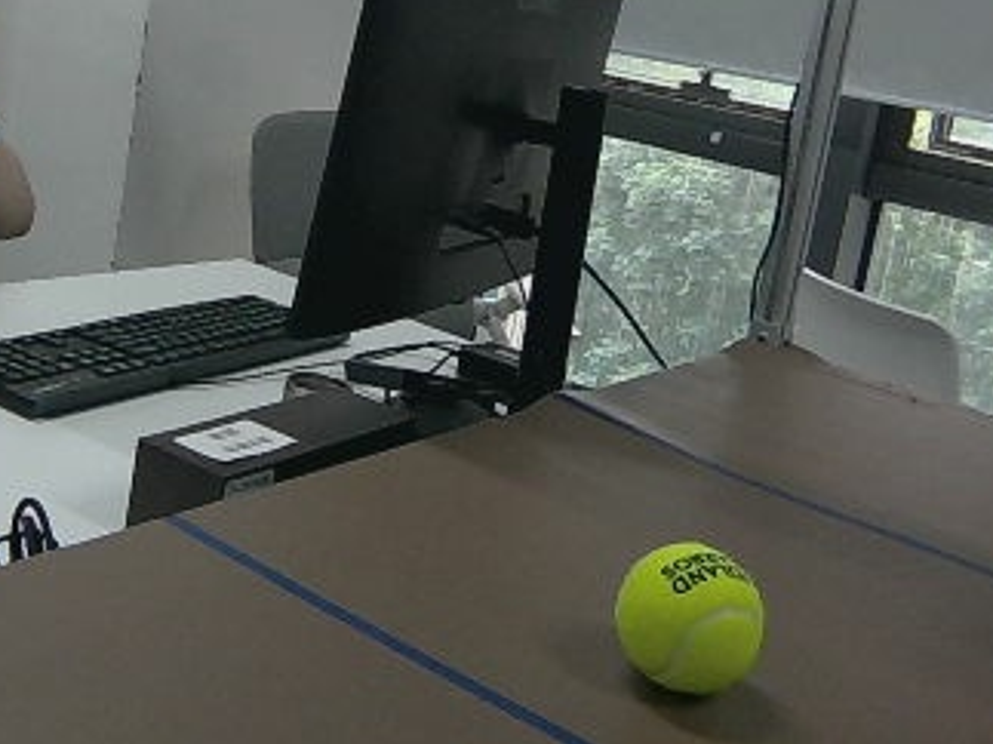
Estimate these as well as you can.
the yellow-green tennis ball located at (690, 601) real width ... 6.8 cm
